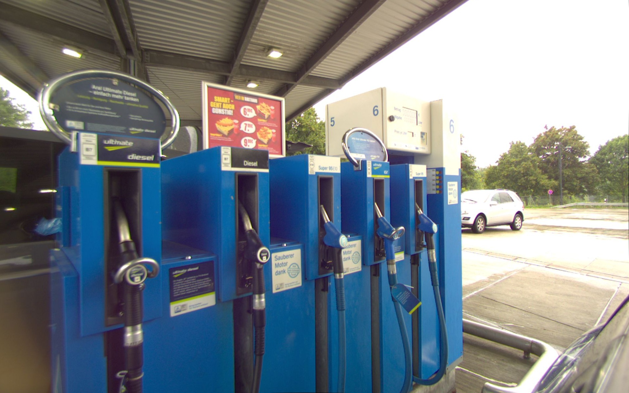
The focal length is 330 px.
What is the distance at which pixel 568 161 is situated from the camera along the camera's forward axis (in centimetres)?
4790

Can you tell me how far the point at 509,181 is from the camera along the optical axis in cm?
5162

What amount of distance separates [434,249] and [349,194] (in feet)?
26.2

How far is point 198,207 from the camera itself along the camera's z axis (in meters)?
2.19

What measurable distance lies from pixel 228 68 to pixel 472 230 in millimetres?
13858

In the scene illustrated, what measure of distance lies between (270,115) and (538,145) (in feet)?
196

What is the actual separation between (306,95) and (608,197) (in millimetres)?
61472

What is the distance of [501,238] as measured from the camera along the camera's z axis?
1087cm

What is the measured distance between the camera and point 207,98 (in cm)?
145

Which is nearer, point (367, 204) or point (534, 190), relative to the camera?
point (367, 204)

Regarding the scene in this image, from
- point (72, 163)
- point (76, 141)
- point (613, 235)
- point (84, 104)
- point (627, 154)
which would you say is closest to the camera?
point (72, 163)

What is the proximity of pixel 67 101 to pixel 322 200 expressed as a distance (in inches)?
566

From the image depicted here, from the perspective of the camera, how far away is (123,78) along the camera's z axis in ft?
3.28

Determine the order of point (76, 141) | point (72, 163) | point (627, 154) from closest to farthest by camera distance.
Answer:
1. point (72, 163)
2. point (76, 141)
3. point (627, 154)

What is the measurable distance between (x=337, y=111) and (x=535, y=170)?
185 feet

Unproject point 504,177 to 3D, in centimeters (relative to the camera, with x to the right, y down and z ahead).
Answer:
(3016, -220, 5061)

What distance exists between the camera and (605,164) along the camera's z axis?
5206cm

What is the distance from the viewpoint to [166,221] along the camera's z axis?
2.27m

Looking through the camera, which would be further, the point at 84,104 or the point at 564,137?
the point at 564,137

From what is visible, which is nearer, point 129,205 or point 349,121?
point 129,205

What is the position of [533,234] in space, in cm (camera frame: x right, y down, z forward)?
(836, 150, 1220)

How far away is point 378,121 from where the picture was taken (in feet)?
6.24

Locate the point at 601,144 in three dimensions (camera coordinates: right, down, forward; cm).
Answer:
(4622, -742, 5152)
